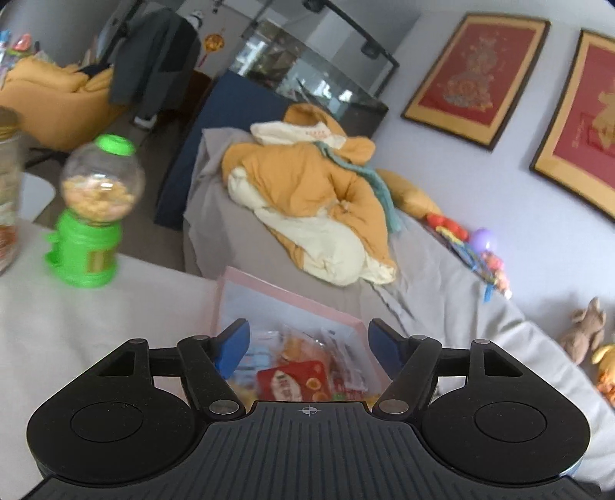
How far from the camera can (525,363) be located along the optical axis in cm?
61.1

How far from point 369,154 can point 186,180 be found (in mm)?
907

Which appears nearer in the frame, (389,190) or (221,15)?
(389,190)

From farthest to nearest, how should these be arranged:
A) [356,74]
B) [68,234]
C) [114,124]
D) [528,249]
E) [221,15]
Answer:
[221,15]
[114,124]
[356,74]
[528,249]
[68,234]

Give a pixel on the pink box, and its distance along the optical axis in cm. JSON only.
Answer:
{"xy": [295, 309], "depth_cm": 34.3}

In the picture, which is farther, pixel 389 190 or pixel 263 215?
pixel 389 190

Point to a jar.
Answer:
(7, 192)

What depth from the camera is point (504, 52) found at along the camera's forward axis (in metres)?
1.012

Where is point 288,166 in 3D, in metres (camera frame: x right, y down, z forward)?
(-0.069, -0.292, 0.924)

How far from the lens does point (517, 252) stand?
91.0 cm

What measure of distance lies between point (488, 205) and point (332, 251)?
78.2cm

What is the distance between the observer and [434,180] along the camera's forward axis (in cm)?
129.8

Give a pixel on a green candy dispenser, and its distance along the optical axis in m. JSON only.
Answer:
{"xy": [90, 216], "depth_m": 0.207}

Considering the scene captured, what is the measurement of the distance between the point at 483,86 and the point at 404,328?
1.318 meters

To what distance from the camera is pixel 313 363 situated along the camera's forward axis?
10.88 inches

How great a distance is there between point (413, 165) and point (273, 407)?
1555 mm

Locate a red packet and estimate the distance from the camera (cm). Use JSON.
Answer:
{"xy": [293, 379], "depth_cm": 25.0}

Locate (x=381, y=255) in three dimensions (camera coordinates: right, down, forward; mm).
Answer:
(246, 1, 960)

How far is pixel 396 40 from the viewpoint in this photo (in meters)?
1.805

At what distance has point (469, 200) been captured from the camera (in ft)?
3.719

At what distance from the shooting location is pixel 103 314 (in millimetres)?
220

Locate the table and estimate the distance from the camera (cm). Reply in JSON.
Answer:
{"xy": [97, 327], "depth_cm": 20.3}
